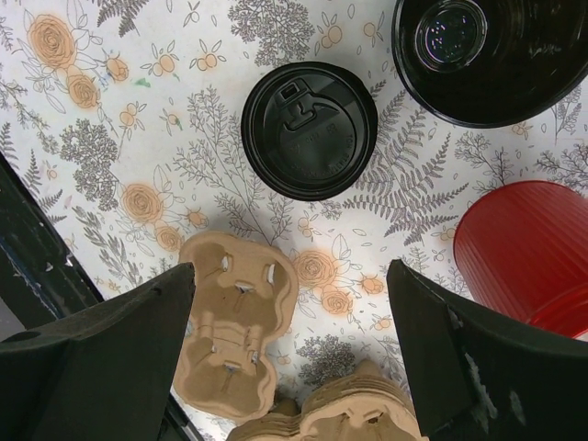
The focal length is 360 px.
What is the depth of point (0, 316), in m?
0.43
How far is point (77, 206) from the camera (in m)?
0.35
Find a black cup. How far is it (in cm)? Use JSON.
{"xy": [487, 63], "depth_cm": 22.8}
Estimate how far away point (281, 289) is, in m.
0.30
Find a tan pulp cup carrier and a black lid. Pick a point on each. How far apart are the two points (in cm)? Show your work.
Tan pulp cup carrier: pixel (245, 296), depth ~ 35.1 cm
Black lid: pixel (309, 121), depth ~ 25.0 cm
Offset in the image plane ~ 15.2 cm
Depth offset = 35.1 - 25.0 = 10.1 cm
Distance = sqrt(offset in the image plane**2 + depth offset**2) = sqrt(15.2**2 + 10.1**2) = 18.2 cm
